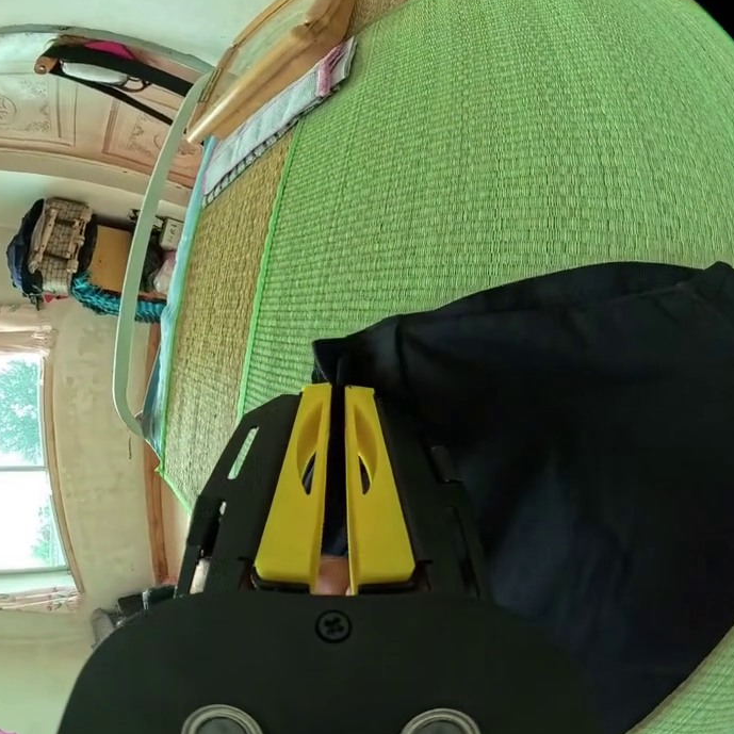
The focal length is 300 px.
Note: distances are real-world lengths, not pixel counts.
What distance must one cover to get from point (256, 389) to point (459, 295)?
0.236 meters

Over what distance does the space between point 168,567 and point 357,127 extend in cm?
373.8

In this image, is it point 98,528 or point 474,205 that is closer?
point 474,205

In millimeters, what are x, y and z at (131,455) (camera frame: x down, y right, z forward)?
(791, -2189, 2139)

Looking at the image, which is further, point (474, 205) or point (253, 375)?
point (253, 375)

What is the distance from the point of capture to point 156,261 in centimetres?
151.5

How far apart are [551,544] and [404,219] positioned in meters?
0.234

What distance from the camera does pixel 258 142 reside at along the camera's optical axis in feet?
1.158

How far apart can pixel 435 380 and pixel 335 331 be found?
0.356 feet

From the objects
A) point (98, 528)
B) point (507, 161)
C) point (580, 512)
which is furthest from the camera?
point (98, 528)

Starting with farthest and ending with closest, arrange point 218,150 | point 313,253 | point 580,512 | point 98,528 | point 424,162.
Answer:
point 98,528, point 218,150, point 313,253, point 424,162, point 580,512

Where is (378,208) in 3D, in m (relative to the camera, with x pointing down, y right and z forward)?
(-0.132, 0.012, 0.230)

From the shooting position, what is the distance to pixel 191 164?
1093 millimetres

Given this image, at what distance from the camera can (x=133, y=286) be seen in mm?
515

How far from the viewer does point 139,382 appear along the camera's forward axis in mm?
2143

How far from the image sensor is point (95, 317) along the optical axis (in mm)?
1782

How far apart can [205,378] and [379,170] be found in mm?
365

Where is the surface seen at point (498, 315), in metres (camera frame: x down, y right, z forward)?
(-0.028, 0.072, 0.155)

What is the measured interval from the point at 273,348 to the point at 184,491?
340mm

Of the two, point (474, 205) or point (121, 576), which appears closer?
point (474, 205)

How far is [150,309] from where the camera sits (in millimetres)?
1682

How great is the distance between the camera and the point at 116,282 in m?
1.452

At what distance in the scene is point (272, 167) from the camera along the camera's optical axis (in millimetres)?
346
